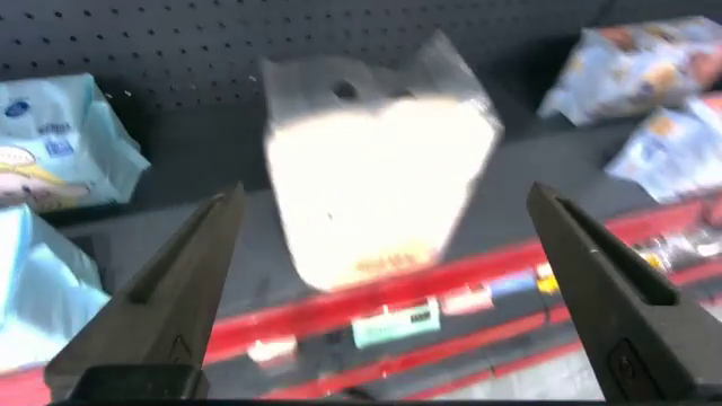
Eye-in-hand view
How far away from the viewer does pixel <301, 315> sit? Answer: 354 mm from the camera.
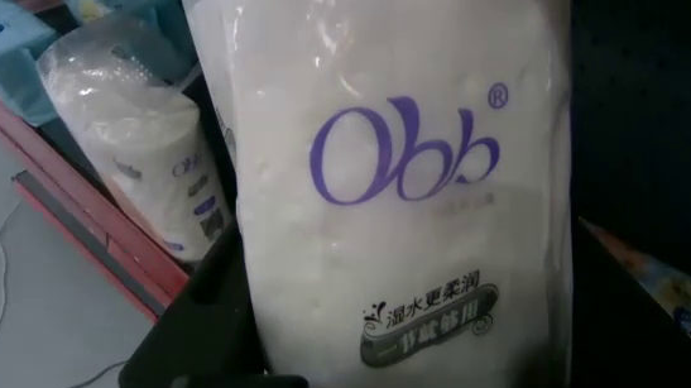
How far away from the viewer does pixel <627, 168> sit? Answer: 377 mm from the camera.
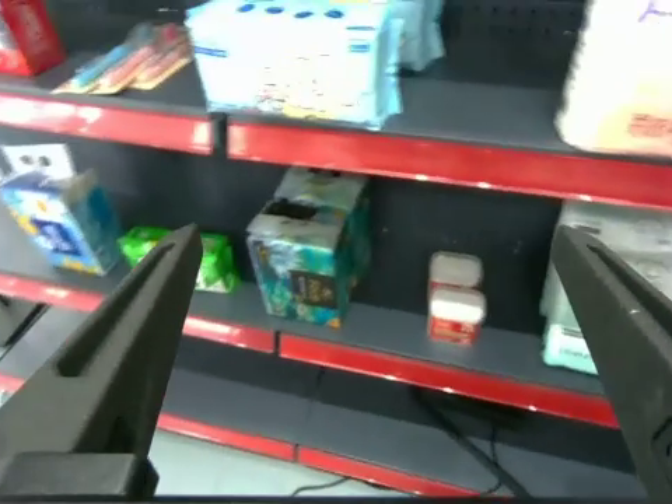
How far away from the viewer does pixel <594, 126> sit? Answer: 420 mm from the camera.
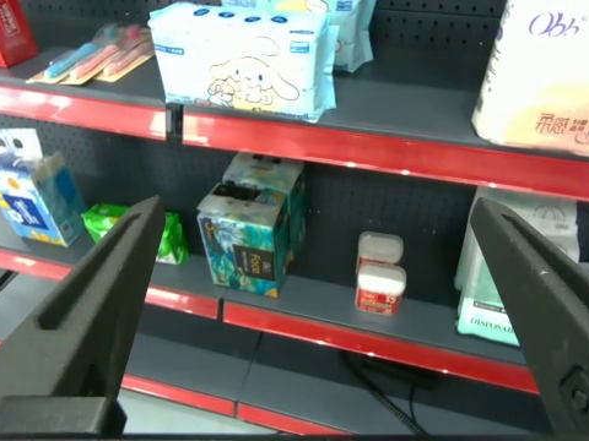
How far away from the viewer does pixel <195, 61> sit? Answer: 458 mm from the camera.
